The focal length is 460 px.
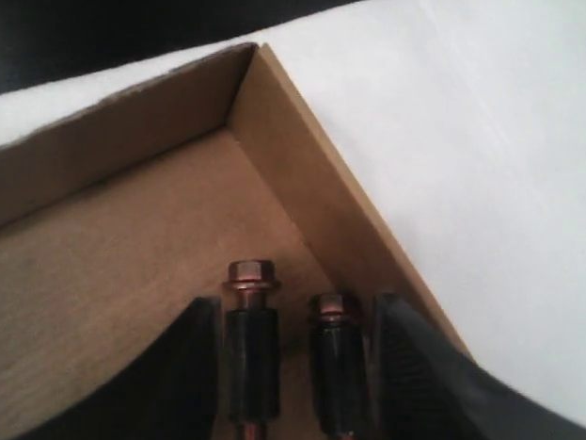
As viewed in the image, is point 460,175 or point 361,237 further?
point 460,175

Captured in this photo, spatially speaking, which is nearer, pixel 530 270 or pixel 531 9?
pixel 530 270

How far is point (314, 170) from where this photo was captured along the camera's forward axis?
0.486 ft

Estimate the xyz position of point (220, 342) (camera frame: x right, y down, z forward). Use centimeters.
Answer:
(-1.8, 3.0, 11.4)

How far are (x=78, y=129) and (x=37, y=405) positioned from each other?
86 mm

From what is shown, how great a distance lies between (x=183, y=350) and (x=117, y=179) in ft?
0.330

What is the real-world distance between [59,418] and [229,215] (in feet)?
0.375

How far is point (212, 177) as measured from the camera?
0.591 feet

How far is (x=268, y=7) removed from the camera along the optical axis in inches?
8.12

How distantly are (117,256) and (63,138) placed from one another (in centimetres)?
5.0

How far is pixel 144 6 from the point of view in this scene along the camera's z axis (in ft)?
0.623

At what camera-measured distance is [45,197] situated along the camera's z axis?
15.4cm

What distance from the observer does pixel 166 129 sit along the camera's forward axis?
0.527 ft

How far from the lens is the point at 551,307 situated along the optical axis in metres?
0.210

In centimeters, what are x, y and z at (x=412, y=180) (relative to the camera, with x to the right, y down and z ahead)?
(5.3, -1.8, 20.6)

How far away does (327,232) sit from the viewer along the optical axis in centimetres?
16.3

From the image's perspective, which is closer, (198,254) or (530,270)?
(198,254)

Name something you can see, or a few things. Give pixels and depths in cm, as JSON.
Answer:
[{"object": "box wall", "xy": [320, 181], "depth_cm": 14.9}]
